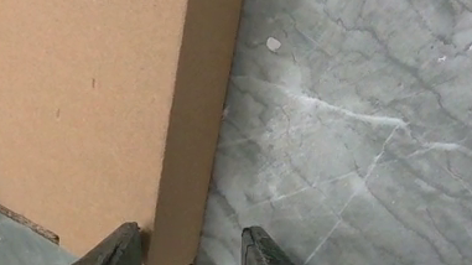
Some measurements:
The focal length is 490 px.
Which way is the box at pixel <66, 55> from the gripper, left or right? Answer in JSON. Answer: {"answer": "left"}
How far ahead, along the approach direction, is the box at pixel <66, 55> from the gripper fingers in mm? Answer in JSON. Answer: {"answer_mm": 48}
